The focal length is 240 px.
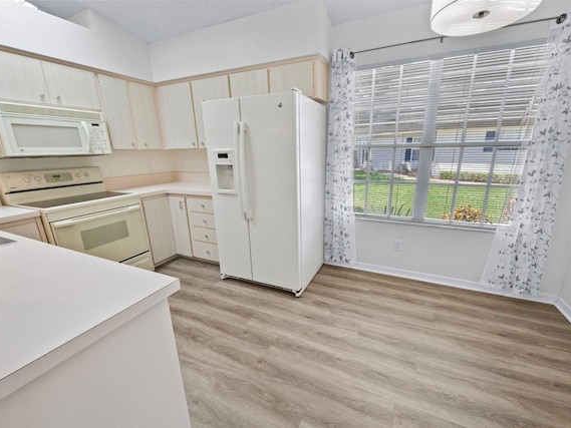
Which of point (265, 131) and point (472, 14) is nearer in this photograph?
point (472, 14)

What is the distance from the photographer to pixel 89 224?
2.26 m

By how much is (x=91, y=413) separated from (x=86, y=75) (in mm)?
3038

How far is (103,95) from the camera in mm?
2684

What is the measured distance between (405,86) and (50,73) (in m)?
3.27

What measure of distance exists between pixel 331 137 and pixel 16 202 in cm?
295

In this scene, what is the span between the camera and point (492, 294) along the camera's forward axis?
88.8 inches

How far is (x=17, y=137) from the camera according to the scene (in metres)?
2.11

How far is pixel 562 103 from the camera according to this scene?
1756mm

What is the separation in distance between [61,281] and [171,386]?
20.5 inches

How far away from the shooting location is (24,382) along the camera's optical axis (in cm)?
53

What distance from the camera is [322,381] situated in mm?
1516

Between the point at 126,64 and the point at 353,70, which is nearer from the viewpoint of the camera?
the point at 353,70

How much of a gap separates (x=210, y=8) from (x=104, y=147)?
1727 millimetres

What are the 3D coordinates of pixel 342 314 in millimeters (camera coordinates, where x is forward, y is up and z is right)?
(2116, -878, 509)

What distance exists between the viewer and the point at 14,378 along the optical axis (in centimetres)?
51

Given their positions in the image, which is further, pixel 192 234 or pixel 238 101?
pixel 192 234

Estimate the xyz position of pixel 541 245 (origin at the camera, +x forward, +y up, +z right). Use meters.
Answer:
(2.00, -0.27, 2.23)

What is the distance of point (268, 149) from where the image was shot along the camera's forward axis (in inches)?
84.0

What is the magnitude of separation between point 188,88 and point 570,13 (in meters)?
3.45

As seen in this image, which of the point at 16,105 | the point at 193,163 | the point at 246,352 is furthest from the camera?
the point at 193,163

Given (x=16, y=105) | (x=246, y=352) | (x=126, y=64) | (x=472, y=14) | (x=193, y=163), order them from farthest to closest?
(x=193, y=163) → (x=126, y=64) → (x=16, y=105) → (x=246, y=352) → (x=472, y=14)

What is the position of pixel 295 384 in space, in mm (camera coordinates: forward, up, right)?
(1508, -1051, 68)
